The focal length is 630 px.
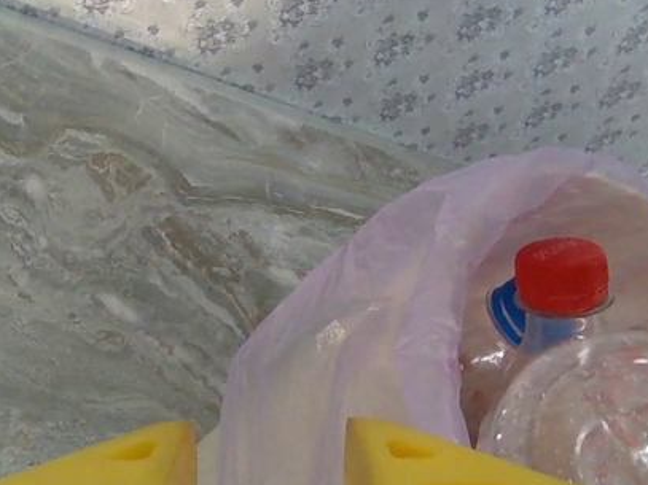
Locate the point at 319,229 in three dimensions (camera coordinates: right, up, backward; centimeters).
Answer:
(-0.6, 1.3, -59.6)

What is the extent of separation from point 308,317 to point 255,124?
1.528 feet

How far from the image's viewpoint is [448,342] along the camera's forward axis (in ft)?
0.503

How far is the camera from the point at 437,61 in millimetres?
677

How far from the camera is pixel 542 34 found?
667 millimetres

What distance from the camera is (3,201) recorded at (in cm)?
42.4

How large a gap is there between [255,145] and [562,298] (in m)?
0.435

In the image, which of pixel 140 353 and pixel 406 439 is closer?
pixel 406 439

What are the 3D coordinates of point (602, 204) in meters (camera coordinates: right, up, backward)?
(0.103, 0.015, -0.243)

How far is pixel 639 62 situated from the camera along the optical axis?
0.724 m

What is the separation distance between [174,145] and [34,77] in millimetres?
130

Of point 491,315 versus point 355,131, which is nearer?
point 491,315

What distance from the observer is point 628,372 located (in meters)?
0.217

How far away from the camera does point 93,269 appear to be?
1.439 feet

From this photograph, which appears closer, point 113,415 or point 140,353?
point 113,415

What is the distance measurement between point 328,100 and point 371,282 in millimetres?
557

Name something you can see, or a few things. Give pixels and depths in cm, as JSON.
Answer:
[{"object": "red-capped bottle", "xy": [562, 274], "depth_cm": 20.9}]

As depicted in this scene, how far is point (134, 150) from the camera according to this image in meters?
0.517
